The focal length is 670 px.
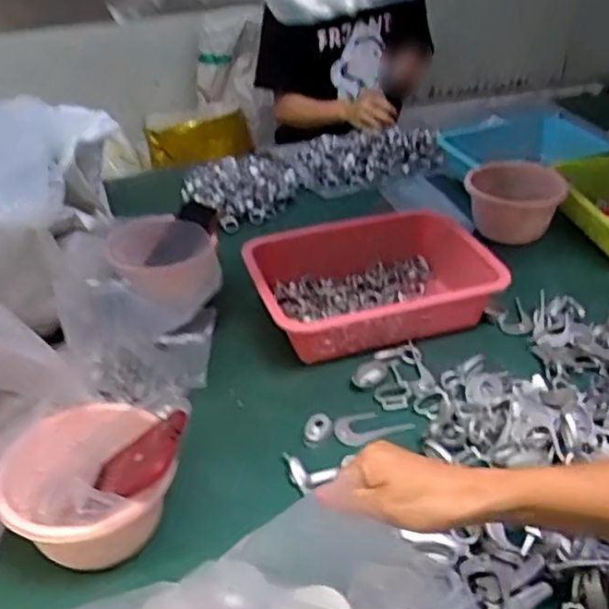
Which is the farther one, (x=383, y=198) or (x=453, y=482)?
(x=383, y=198)

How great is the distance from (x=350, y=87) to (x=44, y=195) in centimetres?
111.9

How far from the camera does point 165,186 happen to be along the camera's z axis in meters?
1.25

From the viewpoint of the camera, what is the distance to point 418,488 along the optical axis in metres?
0.44

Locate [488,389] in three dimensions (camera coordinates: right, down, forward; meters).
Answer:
(0.207, 0.096, 0.760)

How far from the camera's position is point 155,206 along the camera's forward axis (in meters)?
1.26

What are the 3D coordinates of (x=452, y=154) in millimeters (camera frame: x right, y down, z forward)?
(282, -286, 1283)

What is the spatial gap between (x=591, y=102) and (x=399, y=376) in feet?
4.38

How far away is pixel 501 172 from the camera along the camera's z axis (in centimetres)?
107.0

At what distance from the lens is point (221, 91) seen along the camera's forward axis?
231.1 centimetres

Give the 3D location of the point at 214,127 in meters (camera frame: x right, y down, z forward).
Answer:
(-0.260, -0.511, 1.940)

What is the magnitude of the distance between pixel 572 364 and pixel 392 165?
62.1 cm

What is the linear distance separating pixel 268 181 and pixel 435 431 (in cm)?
67.7

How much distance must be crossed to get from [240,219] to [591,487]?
32.64 inches

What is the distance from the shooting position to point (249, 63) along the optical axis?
214.5cm

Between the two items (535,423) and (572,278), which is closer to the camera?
(535,423)

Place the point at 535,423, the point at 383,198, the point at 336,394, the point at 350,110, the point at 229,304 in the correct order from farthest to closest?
the point at 350,110, the point at 383,198, the point at 229,304, the point at 336,394, the point at 535,423

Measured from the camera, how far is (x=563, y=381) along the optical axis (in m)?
0.77

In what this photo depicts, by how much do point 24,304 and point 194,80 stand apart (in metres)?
1.64

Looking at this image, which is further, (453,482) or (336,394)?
(336,394)

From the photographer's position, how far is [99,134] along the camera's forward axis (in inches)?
39.96

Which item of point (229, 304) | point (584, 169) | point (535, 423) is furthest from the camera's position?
point (584, 169)

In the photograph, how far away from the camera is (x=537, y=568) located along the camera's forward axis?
1.867 ft
